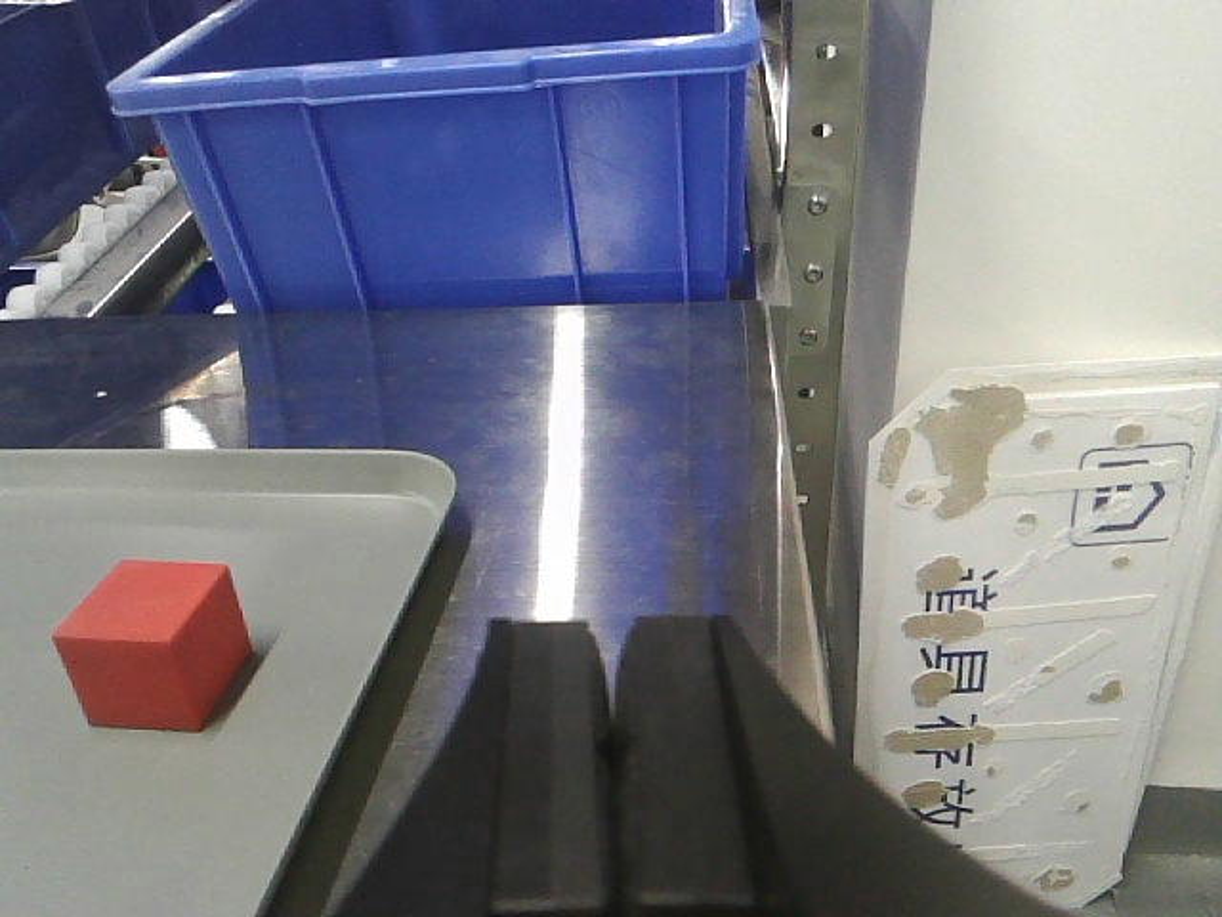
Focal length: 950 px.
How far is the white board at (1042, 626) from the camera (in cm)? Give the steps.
Physical size ≈ 31.1 cm
Endpoints: (860, 618), (1188, 634)
Size in pixels = √((1188 - 860)² + (634 - 618)²) = 328 px
Depth = focal length × physical size / size in pixels = 950 × 31.1 / 328 = 90.1 cm
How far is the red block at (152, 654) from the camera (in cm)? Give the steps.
Physical size ≈ 4.9 cm
Endpoints: (152, 560), (152, 728)
Size in pixels = 728 - 560 = 168 px
Depth = focal length × physical size / size in pixels = 950 × 4.9 / 168 = 27.7 cm
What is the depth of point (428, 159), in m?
0.517
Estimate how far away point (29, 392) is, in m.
0.514
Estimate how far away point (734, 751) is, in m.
0.090
